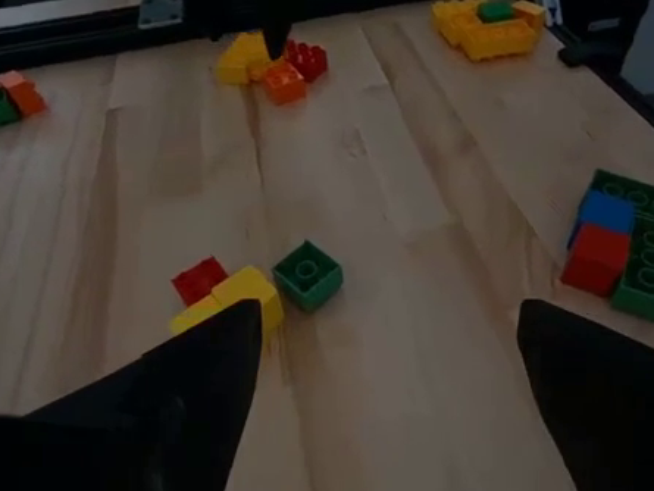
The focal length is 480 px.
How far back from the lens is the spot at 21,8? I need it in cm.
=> Roughly 65.3 cm.
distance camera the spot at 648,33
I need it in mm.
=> I'd say 2220 mm.
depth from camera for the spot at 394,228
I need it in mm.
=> Maybe 347 mm.
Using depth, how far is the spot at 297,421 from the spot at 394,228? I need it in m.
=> Approximately 0.152 m.
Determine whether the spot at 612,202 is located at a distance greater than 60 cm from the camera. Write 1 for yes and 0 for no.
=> 0
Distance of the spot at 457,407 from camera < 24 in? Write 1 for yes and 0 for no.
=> 1
